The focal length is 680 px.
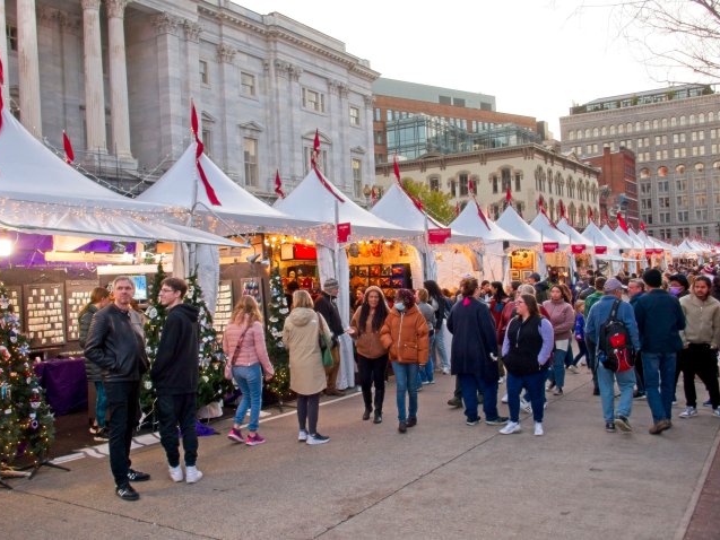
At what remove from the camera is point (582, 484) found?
626 centimetres

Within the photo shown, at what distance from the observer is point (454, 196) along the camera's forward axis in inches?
2914

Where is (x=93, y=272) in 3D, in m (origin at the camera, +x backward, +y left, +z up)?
(-13.59, 5.27, -0.06)

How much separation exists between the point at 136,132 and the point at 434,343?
1179 inches

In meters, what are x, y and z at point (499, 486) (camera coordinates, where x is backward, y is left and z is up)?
(-6.27, -1.29, -2.01)

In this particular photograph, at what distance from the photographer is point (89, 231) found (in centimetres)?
866

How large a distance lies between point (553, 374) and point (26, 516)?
8.07m

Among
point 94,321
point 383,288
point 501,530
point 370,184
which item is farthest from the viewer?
point 370,184

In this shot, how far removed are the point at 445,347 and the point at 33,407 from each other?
8.55 metres

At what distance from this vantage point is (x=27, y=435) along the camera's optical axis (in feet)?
24.5

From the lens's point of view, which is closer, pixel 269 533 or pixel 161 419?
pixel 269 533

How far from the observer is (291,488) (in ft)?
21.2

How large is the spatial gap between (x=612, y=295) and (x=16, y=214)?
7618 mm

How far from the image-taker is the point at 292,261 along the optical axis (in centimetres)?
2069

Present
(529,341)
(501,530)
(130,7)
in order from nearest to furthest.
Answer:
(501,530)
(529,341)
(130,7)

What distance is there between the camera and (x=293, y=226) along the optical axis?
12943 millimetres

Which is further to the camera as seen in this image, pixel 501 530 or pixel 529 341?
pixel 529 341

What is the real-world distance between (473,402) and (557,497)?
2.95 meters

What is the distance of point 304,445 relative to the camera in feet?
26.9

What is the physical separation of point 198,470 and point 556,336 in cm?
624

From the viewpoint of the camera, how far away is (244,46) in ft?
138

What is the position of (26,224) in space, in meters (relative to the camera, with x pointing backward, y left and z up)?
(-8.30, 4.01, 0.55)

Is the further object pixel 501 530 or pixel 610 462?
pixel 610 462
